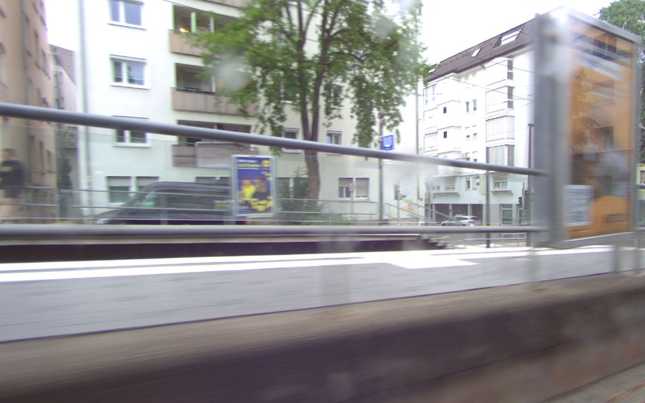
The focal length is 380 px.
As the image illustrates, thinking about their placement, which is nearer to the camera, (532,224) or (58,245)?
(532,224)

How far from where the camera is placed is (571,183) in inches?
123

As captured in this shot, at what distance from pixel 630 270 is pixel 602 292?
2.93 feet

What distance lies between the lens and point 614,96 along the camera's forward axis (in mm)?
3484

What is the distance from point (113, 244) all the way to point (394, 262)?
812 centimetres

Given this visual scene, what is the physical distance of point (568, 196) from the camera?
3.11 metres

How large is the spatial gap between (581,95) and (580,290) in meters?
1.57

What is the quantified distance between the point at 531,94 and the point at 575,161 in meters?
0.64

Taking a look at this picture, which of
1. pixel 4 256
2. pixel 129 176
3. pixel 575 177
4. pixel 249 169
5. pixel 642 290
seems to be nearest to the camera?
pixel 575 177

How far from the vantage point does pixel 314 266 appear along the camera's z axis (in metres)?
3.49

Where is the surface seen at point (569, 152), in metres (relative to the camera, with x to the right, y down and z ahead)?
(2.03, -0.39, 3.10)

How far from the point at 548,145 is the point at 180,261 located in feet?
10.5

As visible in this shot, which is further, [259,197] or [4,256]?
[259,197]

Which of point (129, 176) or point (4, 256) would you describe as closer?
point (4, 256)

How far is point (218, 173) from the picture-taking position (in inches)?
822

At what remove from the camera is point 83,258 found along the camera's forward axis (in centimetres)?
920

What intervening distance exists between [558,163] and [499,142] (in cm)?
3772

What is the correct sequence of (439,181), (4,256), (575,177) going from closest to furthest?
(575,177) → (4,256) → (439,181)

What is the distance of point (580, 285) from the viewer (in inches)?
116

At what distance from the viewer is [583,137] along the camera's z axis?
322 centimetres

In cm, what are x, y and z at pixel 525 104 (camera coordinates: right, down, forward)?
(165, -76, 309)

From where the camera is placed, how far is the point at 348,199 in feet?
65.7

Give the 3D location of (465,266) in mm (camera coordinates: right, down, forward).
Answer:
(1380, 610, 3650)
